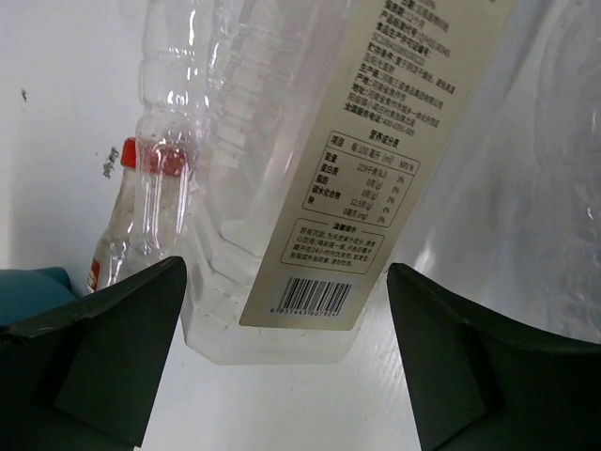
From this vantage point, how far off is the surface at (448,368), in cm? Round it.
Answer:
The surface at (448,368) sits about 9 cm away.
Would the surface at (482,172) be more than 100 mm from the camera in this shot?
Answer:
yes
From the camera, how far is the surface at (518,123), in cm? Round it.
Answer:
That's 16 cm.
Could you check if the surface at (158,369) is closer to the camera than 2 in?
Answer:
no
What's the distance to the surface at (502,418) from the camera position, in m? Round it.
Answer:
The camera is 0.07 m from the surface at (502,418).
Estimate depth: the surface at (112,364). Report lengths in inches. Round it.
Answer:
Roughly 4 in from the viewpoint.
